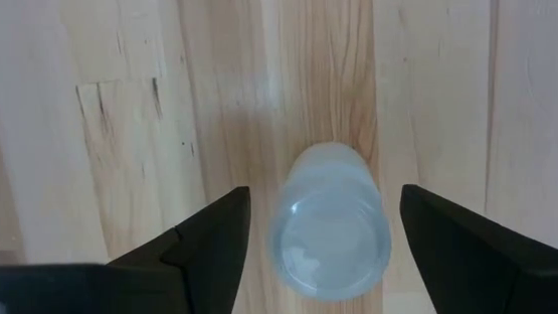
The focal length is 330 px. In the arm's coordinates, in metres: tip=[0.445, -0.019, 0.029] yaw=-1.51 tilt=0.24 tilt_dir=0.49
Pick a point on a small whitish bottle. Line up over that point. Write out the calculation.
Small whitish bottle: pixel (331, 233)
Going straight down, the gripper lands at: (325, 201)
Error right in the image ≈ 0.002 m
Error up in the image ≈ 0.001 m
Image right, in the arm's axes = (cos(yaw), sin(yaw)) = (cos(-1.51), sin(-1.51)) = (0.061, -0.998)
Image up, in the arm's axes = (-sin(yaw), cos(yaw)) = (0.998, 0.061)
Move = error right · image right + error up · image up = 0.002 · (0.061, -0.998) + 0.001 · (0.998, 0.061) = (0.001, -0.002) m
Target = tip + move = (0.445, -0.019) + (0.001, -0.002) = (0.446, -0.021) m
Distance to move = √(0.001² + (-0.002)²) = 0.002 m
Lined up already (within 0.02 m)? 0.002 < 0.02, so yes
